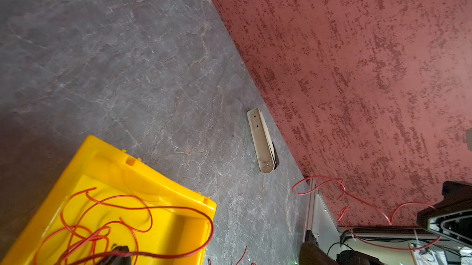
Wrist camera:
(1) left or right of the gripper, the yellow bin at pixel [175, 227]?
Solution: left
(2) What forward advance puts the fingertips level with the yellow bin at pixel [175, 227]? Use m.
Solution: 0.11
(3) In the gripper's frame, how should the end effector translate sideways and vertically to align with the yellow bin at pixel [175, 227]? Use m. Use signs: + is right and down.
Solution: -0.05, 0.11
